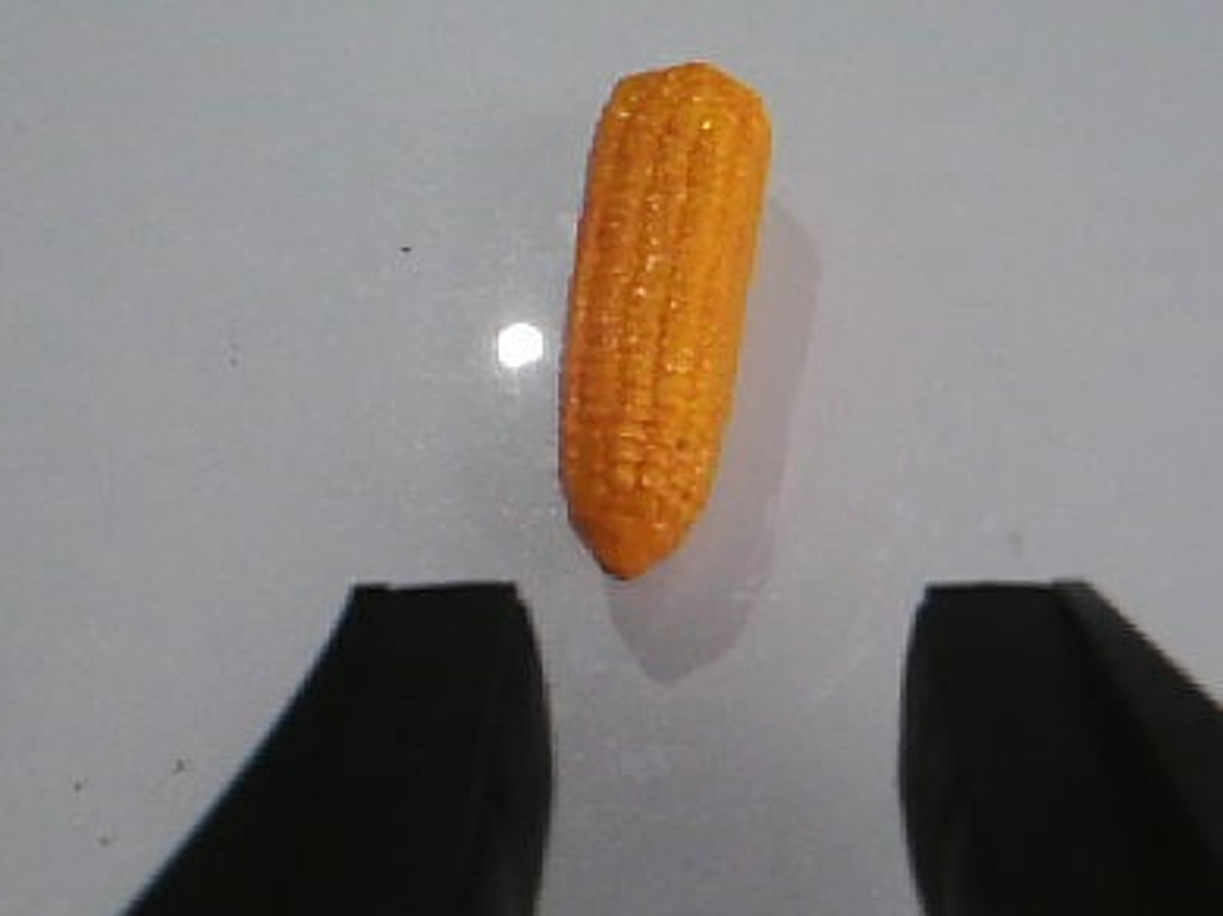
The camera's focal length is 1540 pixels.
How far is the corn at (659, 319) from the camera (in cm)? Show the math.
Physical span ≈ 4.1 cm
Edges: (573, 307), (741, 331)
Span in pixels = √((741 - 573)² + (331 - 307)²) = 170 px
Distance from the camera = focal length · physical span / span in pixels = 1540 · 4.1 / 170 = 37.1 cm
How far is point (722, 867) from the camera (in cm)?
33.4
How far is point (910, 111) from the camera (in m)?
0.439
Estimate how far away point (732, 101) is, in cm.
39.5
